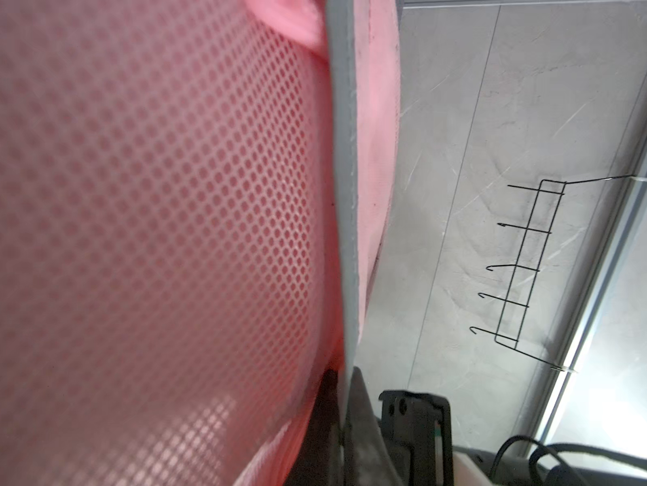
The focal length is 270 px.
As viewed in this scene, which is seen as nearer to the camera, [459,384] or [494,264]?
[494,264]

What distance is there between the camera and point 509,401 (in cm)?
62.4

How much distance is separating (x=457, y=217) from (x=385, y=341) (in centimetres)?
36.8

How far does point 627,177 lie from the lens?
0.441 m

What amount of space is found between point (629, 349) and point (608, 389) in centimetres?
9.1

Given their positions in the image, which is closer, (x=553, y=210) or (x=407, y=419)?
(x=407, y=419)

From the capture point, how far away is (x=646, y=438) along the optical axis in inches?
20.12

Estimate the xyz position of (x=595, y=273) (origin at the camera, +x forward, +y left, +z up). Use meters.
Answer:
(0.482, -0.518, -0.054)

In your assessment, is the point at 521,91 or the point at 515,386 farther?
the point at 515,386

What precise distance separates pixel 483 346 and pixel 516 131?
45.6cm

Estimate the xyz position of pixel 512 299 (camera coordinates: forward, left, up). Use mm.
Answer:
(575, -418, -115)

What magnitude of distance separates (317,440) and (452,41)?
2.292 feet

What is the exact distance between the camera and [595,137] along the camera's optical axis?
460 mm

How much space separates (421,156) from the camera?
2.015 ft

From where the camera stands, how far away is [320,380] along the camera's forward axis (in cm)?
9.0

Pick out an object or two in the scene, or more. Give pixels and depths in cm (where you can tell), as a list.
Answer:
- pink mesh pocket (123, 211)
- grey reflective strip (343, 168)
- black hook rack (522, 269): 55.4 cm

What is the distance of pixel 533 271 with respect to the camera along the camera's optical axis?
54.6 cm

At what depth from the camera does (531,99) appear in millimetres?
495
